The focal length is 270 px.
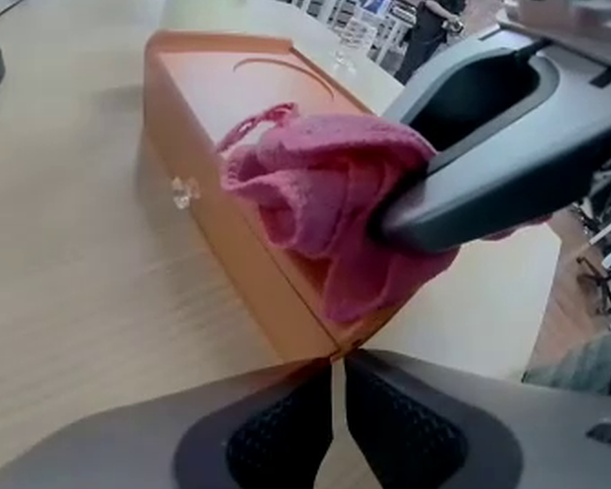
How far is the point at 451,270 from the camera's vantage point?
0.812 feet

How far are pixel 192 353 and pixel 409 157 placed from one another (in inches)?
5.54

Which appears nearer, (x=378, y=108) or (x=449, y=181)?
(x=449, y=181)

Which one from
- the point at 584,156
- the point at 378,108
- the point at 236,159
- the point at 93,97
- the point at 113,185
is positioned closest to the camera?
the point at 584,156

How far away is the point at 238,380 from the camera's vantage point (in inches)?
2.73

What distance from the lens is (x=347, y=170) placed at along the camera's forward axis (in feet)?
0.303

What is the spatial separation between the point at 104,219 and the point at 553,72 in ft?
0.832

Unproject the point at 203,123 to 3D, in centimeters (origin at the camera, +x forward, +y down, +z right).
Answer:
(13.7, -6.4, -5.6)

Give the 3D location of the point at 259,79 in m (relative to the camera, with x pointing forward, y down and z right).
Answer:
(0.184, -0.122, -0.036)

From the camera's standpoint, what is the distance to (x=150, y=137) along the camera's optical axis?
206 mm

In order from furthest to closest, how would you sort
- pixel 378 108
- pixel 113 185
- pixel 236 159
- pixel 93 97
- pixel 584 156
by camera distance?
pixel 378 108 → pixel 93 97 → pixel 113 185 → pixel 236 159 → pixel 584 156

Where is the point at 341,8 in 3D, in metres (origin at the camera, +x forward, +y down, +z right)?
(2.909, -3.182, 0.424)

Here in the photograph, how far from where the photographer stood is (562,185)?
7.0cm

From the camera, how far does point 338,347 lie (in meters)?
0.102

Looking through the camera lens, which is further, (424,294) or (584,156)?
(424,294)

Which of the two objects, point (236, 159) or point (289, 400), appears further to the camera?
point (236, 159)

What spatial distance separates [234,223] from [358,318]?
7.2 centimetres

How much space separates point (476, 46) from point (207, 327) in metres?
0.206

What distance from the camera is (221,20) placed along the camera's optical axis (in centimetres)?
31.0

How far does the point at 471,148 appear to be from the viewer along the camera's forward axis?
8.7 centimetres

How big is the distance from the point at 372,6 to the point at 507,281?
0.501 meters

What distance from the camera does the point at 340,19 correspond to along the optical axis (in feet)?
10.052

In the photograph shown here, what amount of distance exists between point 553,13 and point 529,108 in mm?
62
